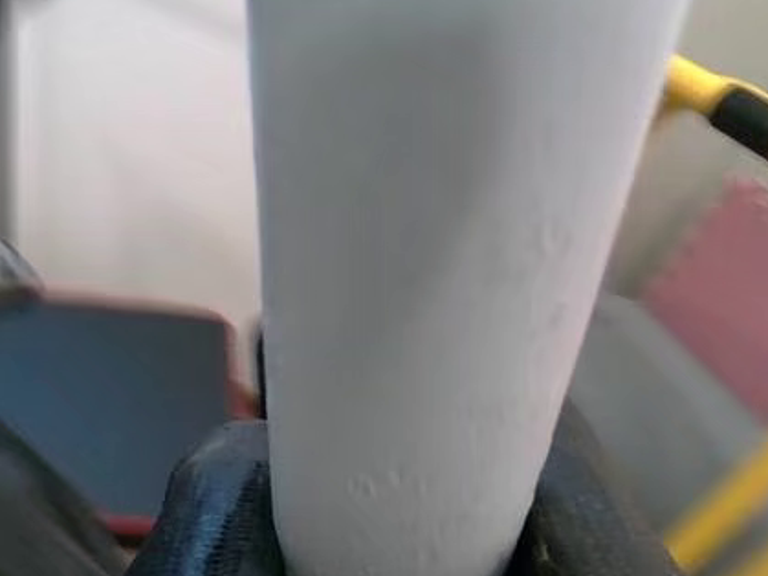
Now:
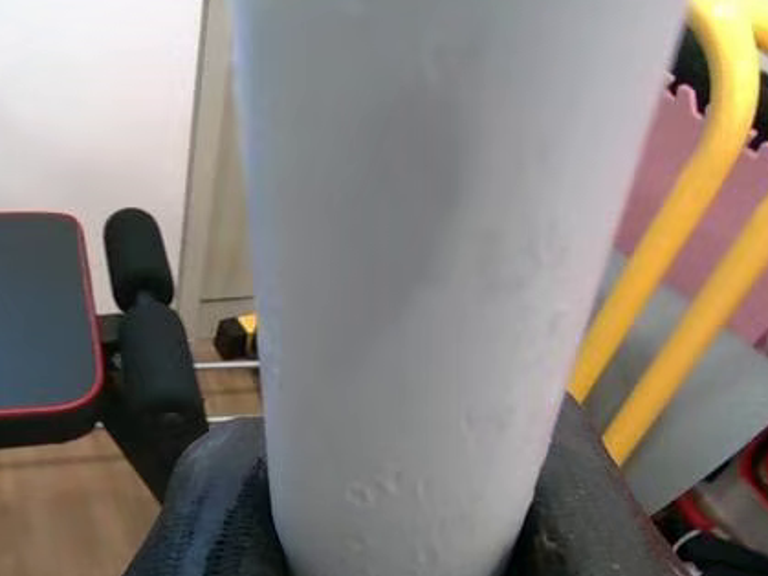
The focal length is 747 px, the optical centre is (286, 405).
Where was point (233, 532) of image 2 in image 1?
on the gripper
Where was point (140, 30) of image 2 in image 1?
hidden
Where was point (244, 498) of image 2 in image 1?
on the gripper
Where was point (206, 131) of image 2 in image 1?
hidden
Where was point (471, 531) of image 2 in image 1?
on the gripper
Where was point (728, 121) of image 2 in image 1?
out of view
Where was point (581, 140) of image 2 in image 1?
on the gripper
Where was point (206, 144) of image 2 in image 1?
hidden
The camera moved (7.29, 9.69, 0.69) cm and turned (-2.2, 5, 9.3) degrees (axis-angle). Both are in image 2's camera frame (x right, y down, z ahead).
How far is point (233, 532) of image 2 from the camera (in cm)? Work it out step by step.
In image 1: it moves with the camera, so can't triangulate
Estimated depth: about 6.6 cm
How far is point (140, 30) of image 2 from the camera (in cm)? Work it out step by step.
In image 1: hidden, so can't triangulate
Estimated depth: about 91.3 cm
